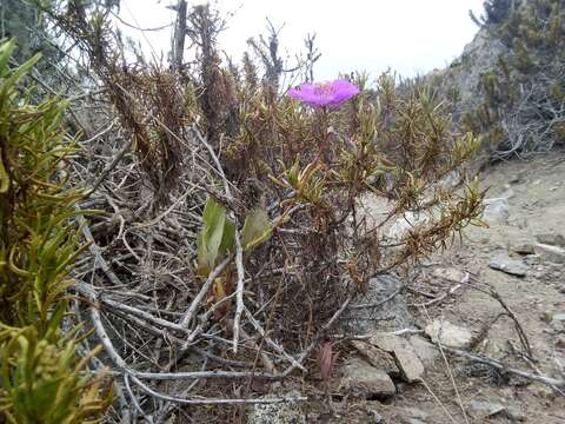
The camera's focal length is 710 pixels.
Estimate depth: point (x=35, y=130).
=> 309 millimetres
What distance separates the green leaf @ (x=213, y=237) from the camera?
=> 462 millimetres
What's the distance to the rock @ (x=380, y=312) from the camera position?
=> 567 millimetres
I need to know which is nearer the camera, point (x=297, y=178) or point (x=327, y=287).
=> Point (x=297, y=178)
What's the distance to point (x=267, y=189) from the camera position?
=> 525 millimetres
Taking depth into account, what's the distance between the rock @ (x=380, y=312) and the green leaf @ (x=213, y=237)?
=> 175 millimetres
